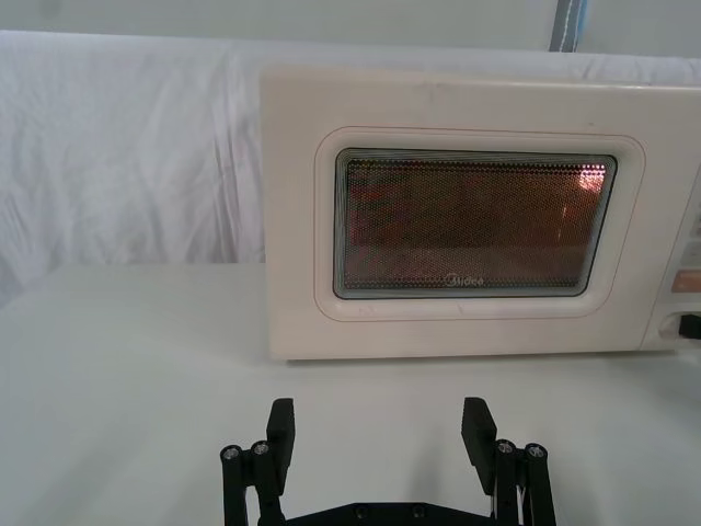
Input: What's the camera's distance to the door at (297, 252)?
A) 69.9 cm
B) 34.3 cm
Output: B) 34.3 cm
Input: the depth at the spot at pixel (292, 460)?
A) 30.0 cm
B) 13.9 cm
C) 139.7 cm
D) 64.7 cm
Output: A) 30.0 cm
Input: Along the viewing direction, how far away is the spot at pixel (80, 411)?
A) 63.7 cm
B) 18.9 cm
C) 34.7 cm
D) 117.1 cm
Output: C) 34.7 cm
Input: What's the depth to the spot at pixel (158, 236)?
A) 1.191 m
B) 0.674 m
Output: B) 0.674 m
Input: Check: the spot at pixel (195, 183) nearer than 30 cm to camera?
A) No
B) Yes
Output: A) No
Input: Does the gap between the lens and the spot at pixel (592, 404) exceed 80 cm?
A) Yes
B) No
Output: B) No
